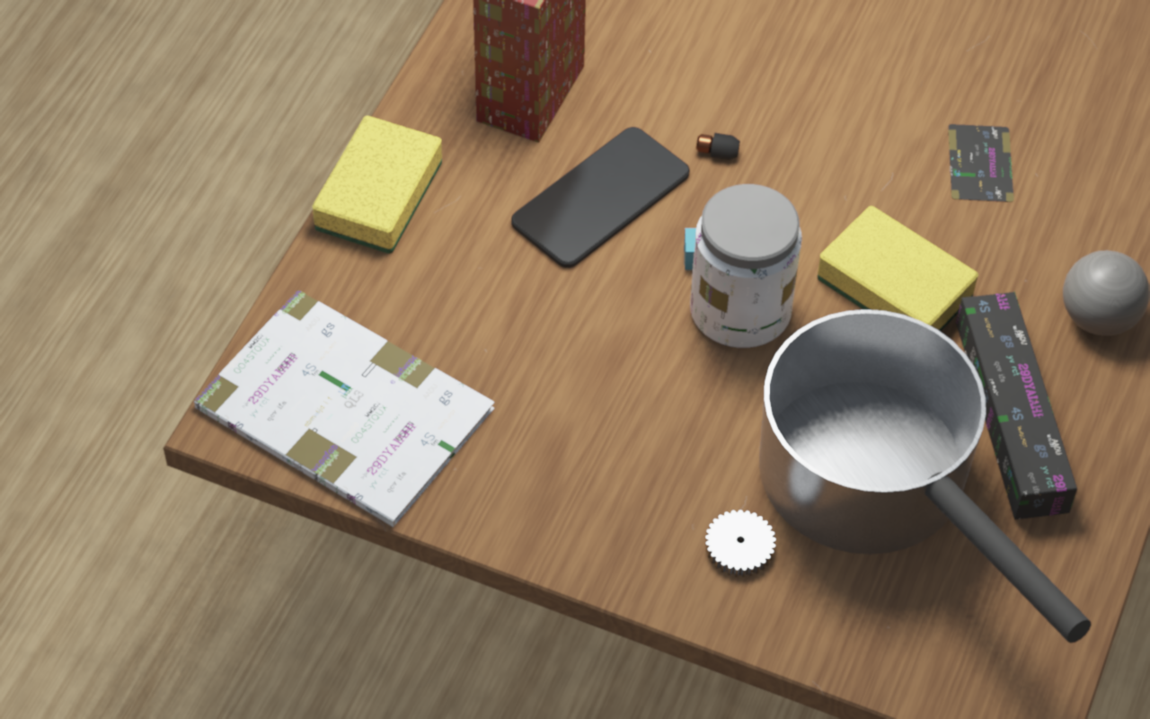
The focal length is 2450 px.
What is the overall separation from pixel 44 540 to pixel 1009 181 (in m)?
1.197

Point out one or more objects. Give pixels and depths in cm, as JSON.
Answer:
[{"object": "gear", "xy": [739, 544], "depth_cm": 190.3}, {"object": "ball", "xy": [1106, 293], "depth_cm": 198.7}]

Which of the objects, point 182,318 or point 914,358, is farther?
point 182,318

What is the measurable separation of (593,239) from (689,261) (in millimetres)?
85

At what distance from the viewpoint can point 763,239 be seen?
1.941 m

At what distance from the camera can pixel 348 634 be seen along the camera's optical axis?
105.13 inches

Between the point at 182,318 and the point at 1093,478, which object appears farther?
the point at 182,318

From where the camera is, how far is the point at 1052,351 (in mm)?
2029

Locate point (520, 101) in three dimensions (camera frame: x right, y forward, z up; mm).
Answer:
(-47, 2119, 224)

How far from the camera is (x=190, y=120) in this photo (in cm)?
309.9

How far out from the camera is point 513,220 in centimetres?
209.2

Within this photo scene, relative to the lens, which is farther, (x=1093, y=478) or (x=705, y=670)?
(x=705, y=670)

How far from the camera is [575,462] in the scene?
1.959 metres

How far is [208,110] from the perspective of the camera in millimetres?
3109

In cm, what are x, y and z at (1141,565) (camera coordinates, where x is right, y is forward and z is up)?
(63.3, 273.5, -23.0)

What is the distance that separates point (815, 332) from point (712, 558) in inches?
7.78

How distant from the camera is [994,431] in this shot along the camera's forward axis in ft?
6.438

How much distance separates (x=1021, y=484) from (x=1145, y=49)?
1.724 ft
